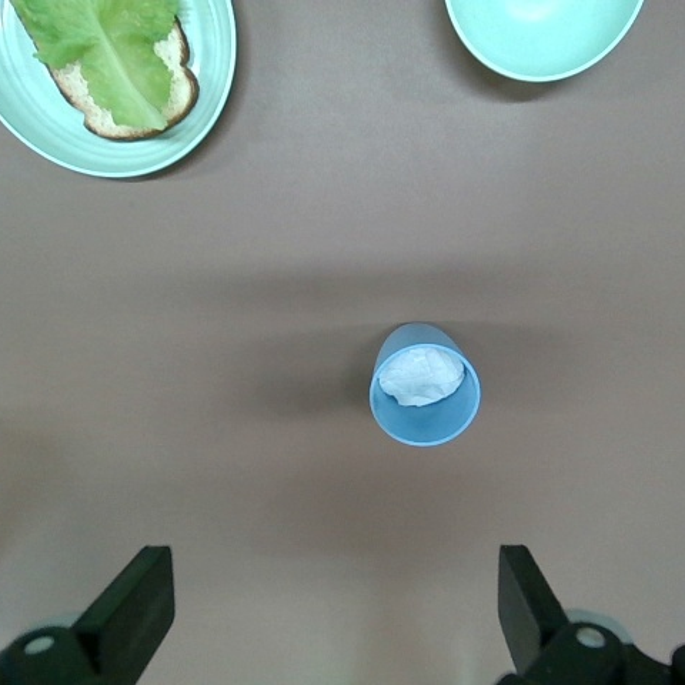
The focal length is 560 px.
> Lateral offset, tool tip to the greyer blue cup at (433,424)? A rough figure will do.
6 cm right
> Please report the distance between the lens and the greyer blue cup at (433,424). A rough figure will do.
roughly 43 cm
